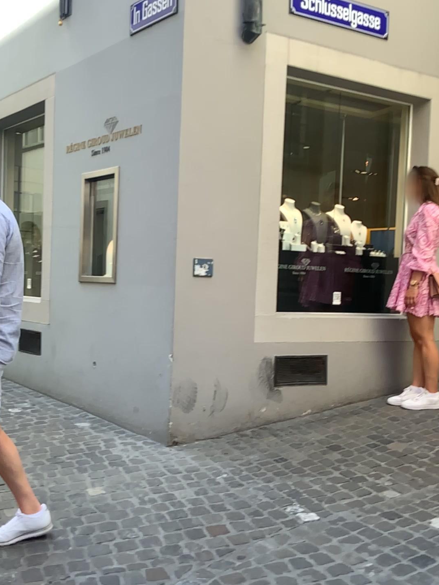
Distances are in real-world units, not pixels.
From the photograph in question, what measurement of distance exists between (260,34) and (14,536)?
3.40 m

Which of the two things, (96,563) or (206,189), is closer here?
(96,563)

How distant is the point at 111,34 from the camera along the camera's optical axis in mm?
4860

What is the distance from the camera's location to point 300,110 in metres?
4.96

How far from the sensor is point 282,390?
455 cm

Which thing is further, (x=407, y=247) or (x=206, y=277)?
(x=407, y=247)

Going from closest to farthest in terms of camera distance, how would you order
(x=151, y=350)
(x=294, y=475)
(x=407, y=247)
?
(x=294, y=475)
(x=151, y=350)
(x=407, y=247)

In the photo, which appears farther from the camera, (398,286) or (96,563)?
(398,286)

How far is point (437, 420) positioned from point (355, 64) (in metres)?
2.60

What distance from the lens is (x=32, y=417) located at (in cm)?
474

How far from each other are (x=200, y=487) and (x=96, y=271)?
213 centimetres

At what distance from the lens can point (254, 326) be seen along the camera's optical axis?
442cm

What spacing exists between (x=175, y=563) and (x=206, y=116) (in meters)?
2.71

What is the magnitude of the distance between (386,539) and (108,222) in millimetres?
2966

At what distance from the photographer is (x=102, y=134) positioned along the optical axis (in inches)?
192

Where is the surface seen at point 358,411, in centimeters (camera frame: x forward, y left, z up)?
(471, -101, -87)

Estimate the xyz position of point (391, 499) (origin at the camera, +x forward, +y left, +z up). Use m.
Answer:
(3.23, -0.86, -1.03)

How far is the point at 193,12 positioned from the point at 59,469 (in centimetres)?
290

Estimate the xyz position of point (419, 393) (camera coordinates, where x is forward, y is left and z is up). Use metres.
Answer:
(4.71, -1.45, -0.73)

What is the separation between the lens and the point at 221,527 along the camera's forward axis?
117 inches

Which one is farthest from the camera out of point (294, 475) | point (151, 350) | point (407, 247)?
point (407, 247)

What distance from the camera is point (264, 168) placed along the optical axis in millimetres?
4396

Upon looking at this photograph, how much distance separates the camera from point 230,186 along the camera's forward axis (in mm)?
4299
